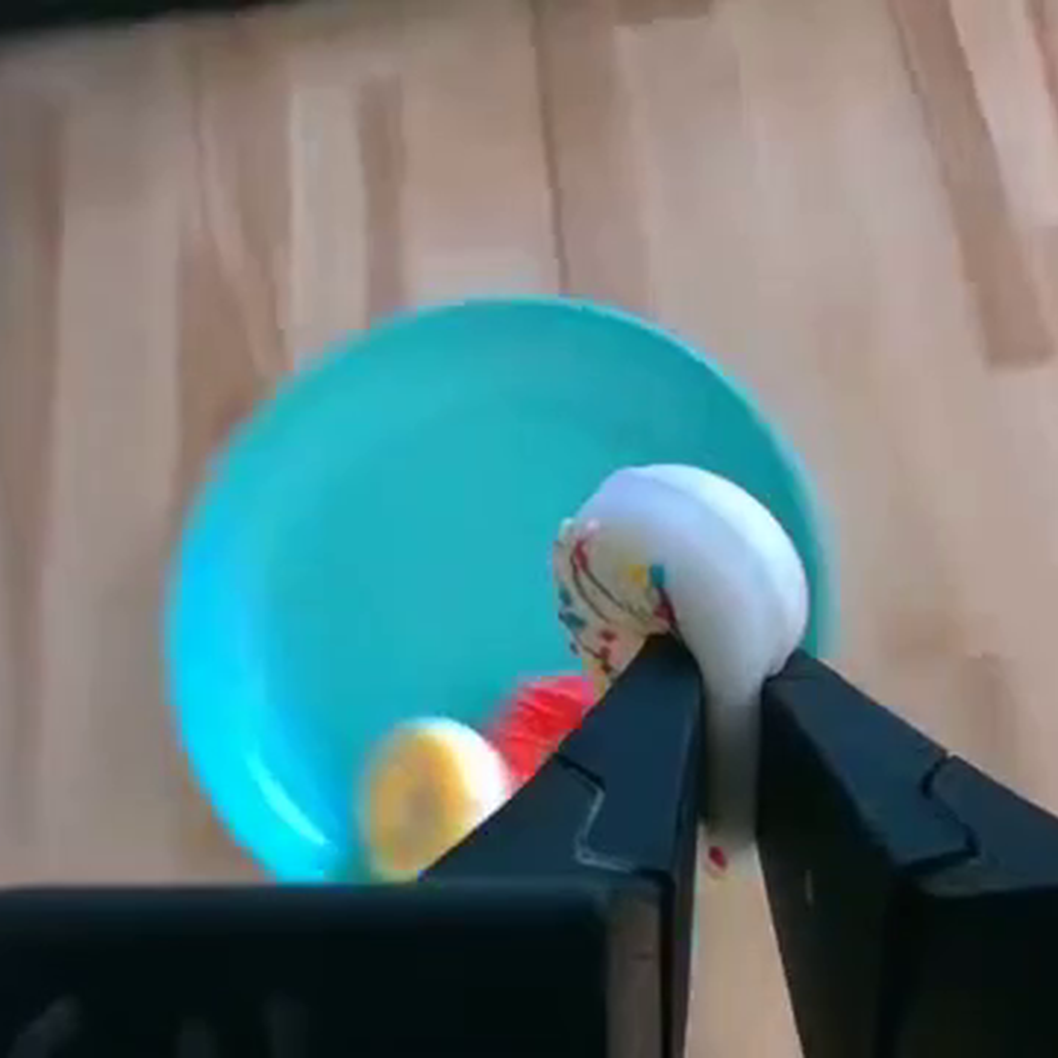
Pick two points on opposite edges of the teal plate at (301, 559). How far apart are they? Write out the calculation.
Actual size: about 19.7 cm
Edge pixels: (167, 698), (757, 411)
Size in pixels = sqrt((757 - 167)^2 + (698 - 411)^2) = 656 px
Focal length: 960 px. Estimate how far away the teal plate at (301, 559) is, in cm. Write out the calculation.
Depth = focal length * actual size / size in pixels = 960 * 19.7 / 656 = 28.8 cm
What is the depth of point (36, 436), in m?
0.331
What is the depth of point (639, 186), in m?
0.354
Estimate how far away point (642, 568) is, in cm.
10.9
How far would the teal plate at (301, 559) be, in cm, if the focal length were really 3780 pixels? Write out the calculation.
Depth = focal length * actual size / size in pixels = 3780 * 19.7 / 656 = 113.5 cm
